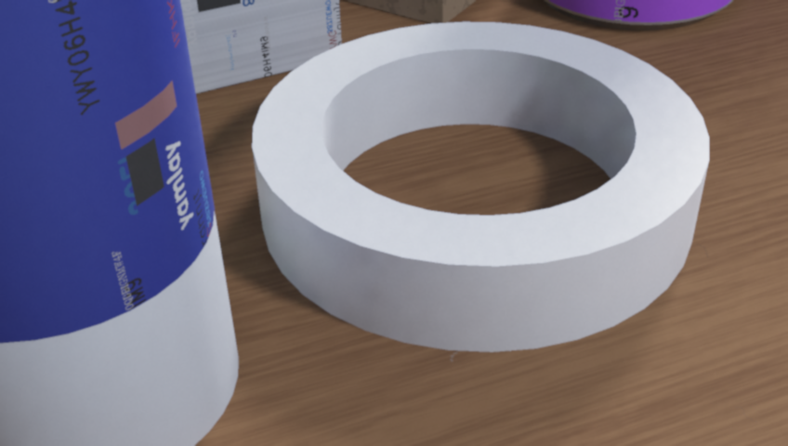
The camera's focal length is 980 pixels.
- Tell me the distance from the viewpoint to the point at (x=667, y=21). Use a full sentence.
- The picture puts the point at (x=667, y=21) at a depth of 32.4 centimetres.
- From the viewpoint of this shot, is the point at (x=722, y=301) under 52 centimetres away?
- Yes.
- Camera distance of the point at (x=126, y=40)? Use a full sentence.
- The point at (x=126, y=40) sits 14.3 centimetres from the camera.
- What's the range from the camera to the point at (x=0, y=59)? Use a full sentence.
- Judging by eye, the point at (x=0, y=59) is 13.1 centimetres from the camera.
